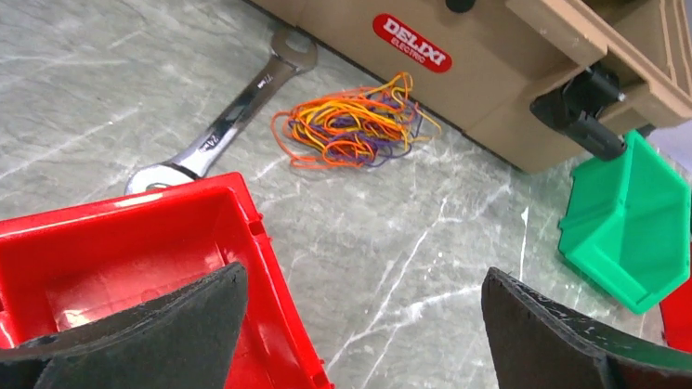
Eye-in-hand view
Which half of a non-mirrored copy of this photo contains the steel spanner at pixel (186,167), left or right? -> left
If this photo were printed on thin paper and viewed from the back against a light, which side would the red plastic bin at pixel (87,259) be on, right or left? -> right
